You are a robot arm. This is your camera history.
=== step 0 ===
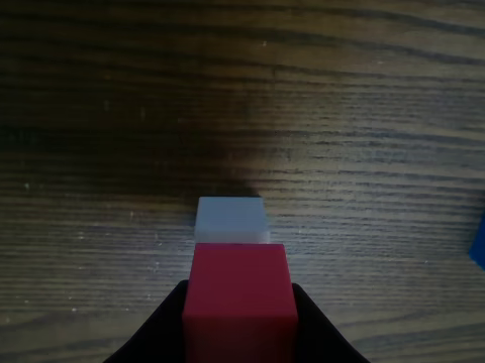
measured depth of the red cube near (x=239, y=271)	3.2 in
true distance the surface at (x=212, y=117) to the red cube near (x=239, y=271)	2.4 in
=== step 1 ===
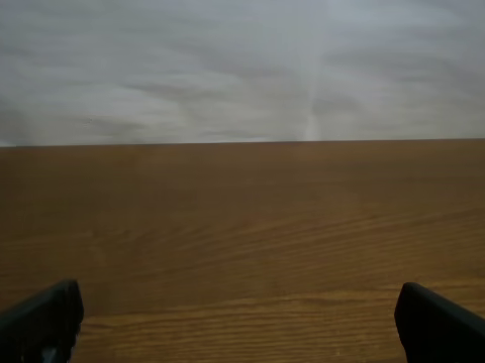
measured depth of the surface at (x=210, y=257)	14.4 in
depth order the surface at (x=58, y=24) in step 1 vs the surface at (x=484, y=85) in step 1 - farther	The surface at (x=484, y=85) in step 1
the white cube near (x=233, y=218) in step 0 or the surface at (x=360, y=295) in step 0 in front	The white cube near (x=233, y=218) in step 0
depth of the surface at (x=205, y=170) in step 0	5.1 in
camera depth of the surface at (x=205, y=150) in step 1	24.4 in
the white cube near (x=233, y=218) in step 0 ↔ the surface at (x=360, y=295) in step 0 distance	3.4 in
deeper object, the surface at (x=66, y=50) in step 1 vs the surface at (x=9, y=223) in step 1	The surface at (x=66, y=50) in step 1
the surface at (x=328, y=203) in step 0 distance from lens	5.4 in
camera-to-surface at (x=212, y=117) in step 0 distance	4.8 in
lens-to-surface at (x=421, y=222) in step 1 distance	17.9 in
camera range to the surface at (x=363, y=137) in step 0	5.0 in
